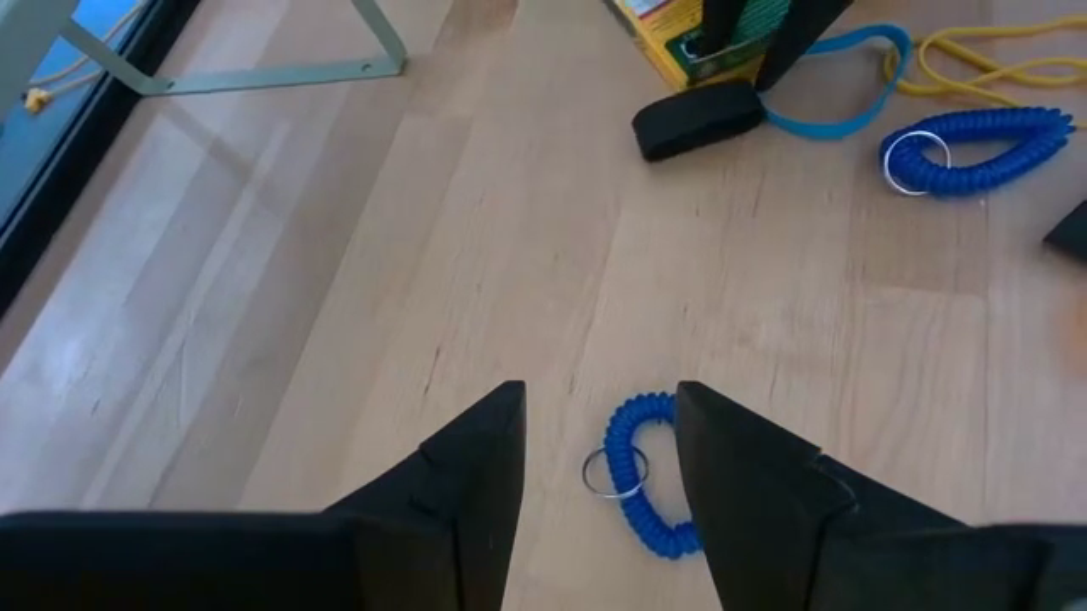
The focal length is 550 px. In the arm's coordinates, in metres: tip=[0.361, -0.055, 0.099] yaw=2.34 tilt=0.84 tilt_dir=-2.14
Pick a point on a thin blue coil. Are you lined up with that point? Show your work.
Thin blue coil: pixel (673, 542)
Spot straight below the gripper: (650, 487)
Error right in the picture ≈ 0.007 m
Error up in the picture ≈ -0.019 m
Picture right, in the arm's axes = (cos(yaw), sin(yaw)) = (cos(2.34), sin(2.34)) = (-0.696, 0.718)
Picture up, in the arm's axes = (-sin(yaw), cos(yaw)) = (-0.718, -0.696)
Move = error right · picture right + error up · picture up = 0.007 · (-0.696, 0.718) + (-0.019) · (-0.718, -0.696) = (0.009, 0.018) m
Goal = tip + move = (0.361, -0.055) + (0.009, 0.018) = (0.370, -0.037) m
Length of the move = √(0.009² + 0.018²) = 0.02012 m
Lined up (within 0.02 m)? 0.02012 ≥ 0.02, so no
